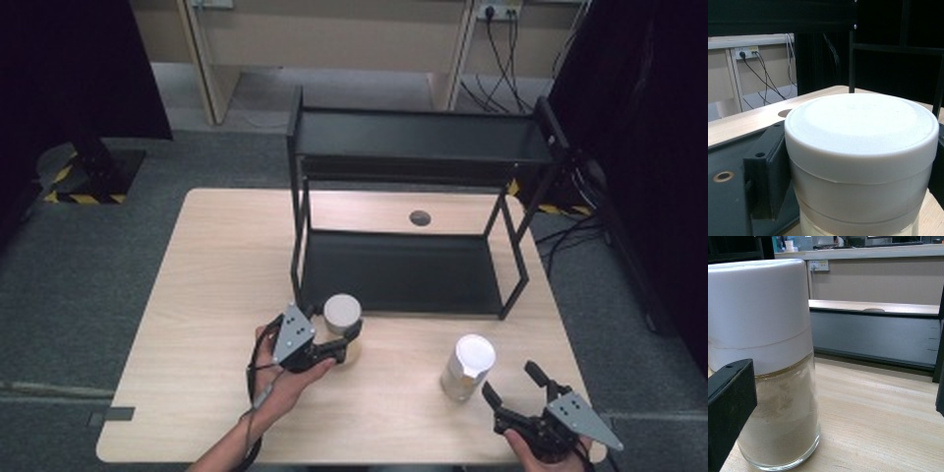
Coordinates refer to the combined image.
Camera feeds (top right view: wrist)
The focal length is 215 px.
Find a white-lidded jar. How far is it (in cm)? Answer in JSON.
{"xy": [859, 162], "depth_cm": 6.4}
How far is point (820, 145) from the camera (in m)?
0.068
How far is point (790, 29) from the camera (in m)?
0.294
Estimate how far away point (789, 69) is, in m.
1.766
